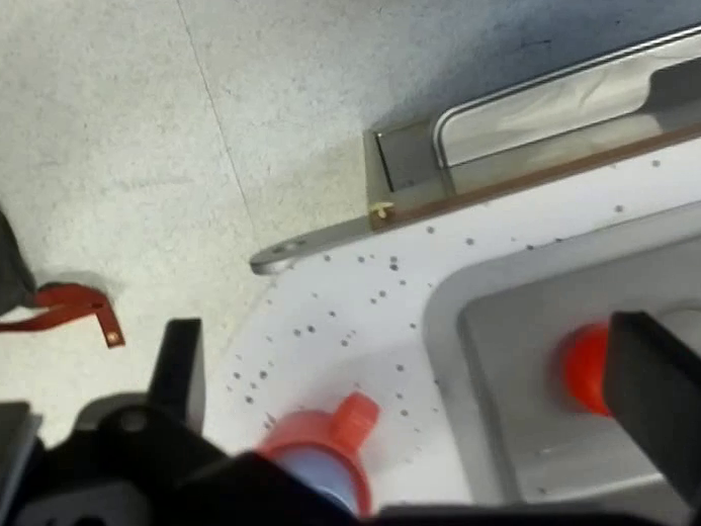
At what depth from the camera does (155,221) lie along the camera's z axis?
875mm

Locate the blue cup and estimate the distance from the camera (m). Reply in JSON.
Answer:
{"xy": [324, 469], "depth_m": 0.297}

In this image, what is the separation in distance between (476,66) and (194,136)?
1.071ft

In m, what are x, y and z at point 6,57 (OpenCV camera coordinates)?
(-0.408, -0.245, 0.847)

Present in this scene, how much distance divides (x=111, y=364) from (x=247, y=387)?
0.637 m

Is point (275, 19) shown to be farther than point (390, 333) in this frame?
Yes

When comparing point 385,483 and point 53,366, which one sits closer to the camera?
point 385,483

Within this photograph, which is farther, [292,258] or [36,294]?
[36,294]

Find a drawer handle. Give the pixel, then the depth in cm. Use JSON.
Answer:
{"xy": [548, 102], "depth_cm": 42.0}

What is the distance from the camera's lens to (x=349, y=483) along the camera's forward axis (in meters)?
0.300

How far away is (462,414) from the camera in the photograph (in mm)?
343

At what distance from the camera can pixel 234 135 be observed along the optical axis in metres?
0.849

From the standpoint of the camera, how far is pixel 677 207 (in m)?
0.312

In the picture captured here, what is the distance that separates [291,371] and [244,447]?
0.146 feet

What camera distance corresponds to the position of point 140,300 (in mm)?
899

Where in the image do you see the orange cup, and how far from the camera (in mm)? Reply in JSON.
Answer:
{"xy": [298, 424], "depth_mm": 322}

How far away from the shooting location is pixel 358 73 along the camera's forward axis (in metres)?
0.831

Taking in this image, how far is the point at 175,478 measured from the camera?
93 millimetres

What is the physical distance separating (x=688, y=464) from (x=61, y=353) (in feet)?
2.964

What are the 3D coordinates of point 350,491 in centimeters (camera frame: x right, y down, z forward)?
(0.0, 9.1, 29.8)
